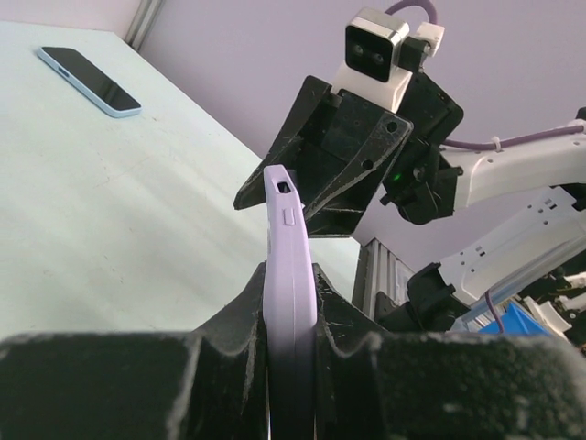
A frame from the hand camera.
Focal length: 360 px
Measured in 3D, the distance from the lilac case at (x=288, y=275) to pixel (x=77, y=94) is 576 millimetres.
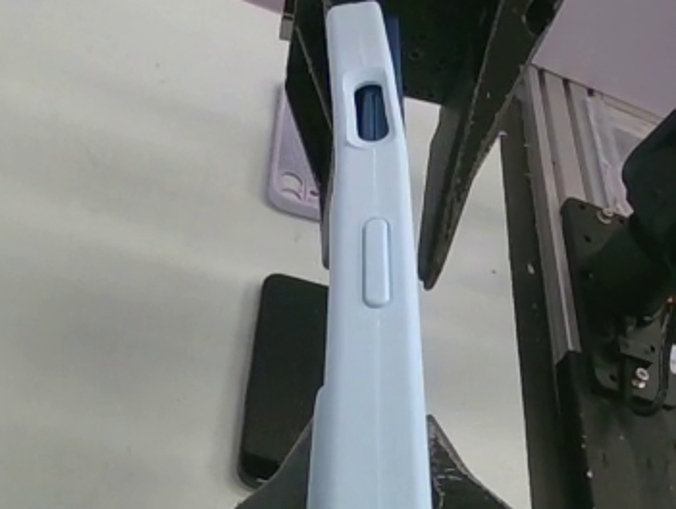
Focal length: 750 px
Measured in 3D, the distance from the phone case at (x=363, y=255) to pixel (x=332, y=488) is 36 millimetres.
